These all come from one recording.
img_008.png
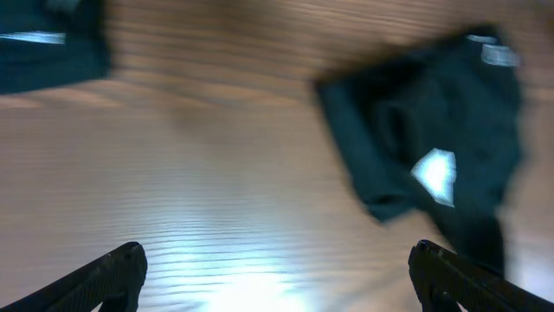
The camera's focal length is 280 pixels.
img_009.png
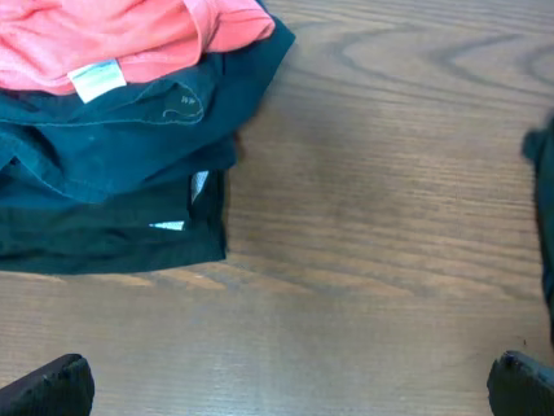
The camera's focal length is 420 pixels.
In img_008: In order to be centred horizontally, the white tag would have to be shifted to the left.
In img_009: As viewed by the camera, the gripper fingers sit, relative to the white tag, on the right.
